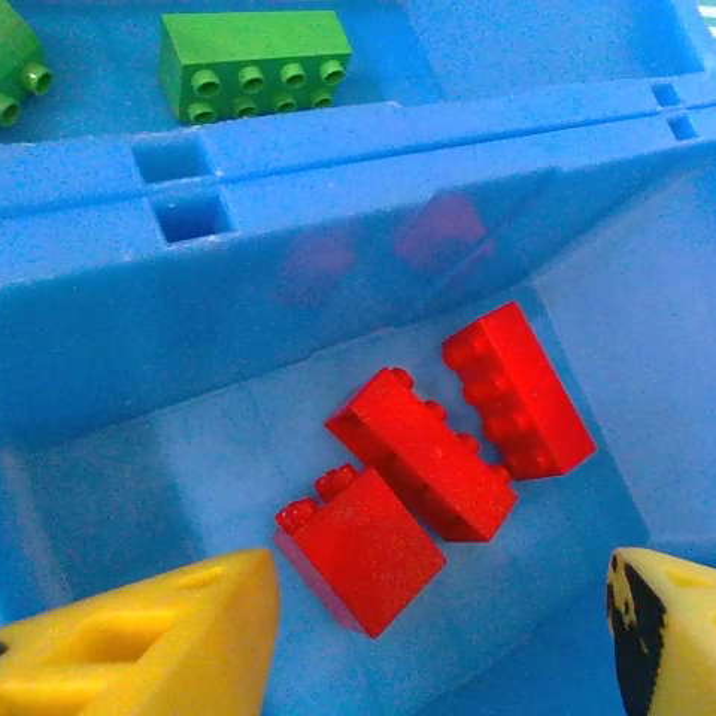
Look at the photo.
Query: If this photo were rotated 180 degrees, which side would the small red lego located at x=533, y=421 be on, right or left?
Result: left
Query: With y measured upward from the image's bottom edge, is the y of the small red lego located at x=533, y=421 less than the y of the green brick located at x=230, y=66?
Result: yes
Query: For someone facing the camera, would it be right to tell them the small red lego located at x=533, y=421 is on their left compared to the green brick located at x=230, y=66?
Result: yes
